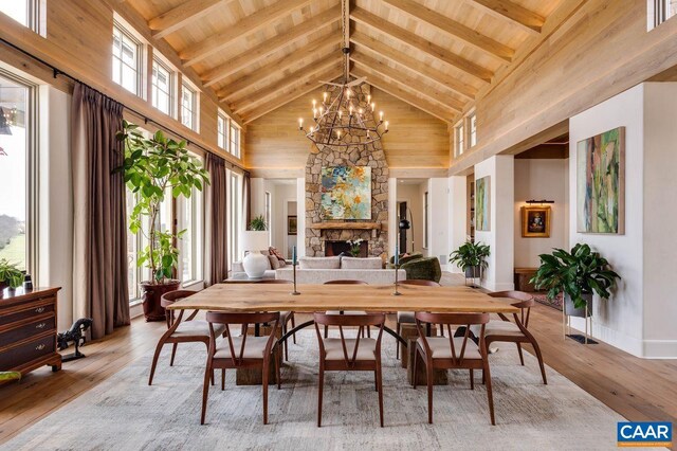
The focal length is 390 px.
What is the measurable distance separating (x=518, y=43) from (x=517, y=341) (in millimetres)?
5207

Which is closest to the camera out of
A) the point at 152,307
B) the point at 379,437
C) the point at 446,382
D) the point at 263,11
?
the point at 379,437

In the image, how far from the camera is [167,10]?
5.41 metres

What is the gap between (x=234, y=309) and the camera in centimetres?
275

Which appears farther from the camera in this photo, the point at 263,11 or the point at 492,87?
the point at 492,87

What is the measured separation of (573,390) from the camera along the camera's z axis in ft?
9.84

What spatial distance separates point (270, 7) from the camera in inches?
249

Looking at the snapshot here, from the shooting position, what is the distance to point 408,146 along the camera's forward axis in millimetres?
10875

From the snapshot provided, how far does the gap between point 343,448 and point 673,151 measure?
3939 millimetres

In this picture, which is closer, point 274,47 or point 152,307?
point 152,307

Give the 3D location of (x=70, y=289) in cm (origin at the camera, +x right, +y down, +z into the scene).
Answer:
(-279, 67, 407)

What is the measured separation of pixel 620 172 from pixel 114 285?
561cm

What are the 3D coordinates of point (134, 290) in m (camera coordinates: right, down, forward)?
(-2.95, 0.94, 5.67)

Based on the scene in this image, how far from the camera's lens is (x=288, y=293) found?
3303 millimetres

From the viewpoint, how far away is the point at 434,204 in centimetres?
1078

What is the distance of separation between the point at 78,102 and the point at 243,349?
3219 mm

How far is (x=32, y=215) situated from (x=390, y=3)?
5.71 m

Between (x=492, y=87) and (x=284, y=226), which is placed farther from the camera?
(x=284, y=226)

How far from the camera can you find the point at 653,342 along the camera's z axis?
12.1ft

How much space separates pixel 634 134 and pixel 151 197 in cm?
540

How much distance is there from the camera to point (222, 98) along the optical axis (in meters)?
8.59

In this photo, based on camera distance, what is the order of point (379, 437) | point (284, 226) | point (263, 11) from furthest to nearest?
point (284, 226)
point (263, 11)
point (379, 437)

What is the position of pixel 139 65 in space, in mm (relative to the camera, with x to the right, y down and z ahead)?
(-2777, -2232, 5445)
